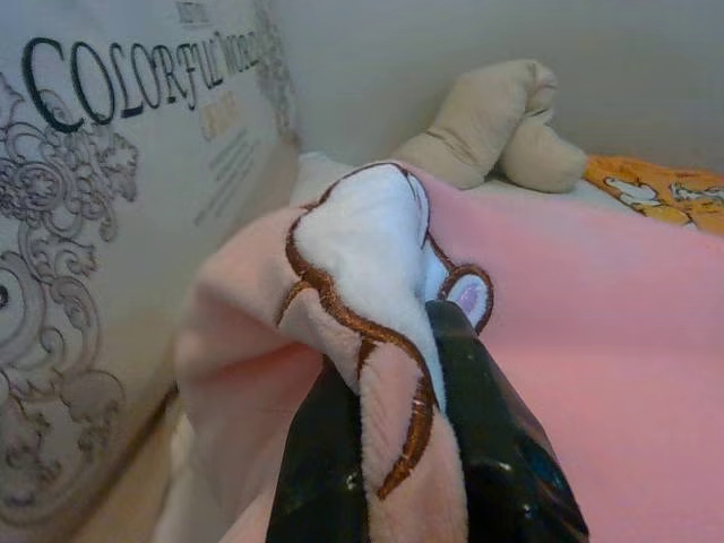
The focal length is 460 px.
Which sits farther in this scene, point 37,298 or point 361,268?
point 37,298

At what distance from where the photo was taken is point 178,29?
49.7 centimetres

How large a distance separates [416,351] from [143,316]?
1.189 ft

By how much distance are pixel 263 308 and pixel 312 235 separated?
0.050 ft

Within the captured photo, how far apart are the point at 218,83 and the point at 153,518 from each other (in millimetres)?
516

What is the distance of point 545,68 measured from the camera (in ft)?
3.466

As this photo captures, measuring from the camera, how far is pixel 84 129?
31.9 cm

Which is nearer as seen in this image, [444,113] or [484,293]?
[484,293]

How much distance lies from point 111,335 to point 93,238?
0.069 metres

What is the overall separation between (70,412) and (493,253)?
0.913ft

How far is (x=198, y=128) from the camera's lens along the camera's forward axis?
0.530m

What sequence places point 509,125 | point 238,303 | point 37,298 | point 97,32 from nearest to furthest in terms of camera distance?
point 238,303 < point 37,298 < point 97,32 < point 509,125

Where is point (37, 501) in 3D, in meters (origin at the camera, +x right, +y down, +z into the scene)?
(-0.179, 0.124, 0.254)

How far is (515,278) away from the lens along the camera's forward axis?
0.411ft

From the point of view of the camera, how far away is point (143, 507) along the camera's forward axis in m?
0.335

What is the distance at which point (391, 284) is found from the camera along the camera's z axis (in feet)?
0.233

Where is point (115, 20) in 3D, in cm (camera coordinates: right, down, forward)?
(-20.2, -20.6, 37.5)

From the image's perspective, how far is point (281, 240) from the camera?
0.277 ft

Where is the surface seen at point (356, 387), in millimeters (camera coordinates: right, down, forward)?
(-1, 15, 61)

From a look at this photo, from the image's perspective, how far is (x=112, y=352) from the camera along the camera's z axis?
32.8 centimetres

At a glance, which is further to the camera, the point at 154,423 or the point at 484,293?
the point at 154,423

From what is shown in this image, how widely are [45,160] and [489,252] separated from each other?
0.927 feet

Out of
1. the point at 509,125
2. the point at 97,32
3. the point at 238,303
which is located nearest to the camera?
the point at 238,303
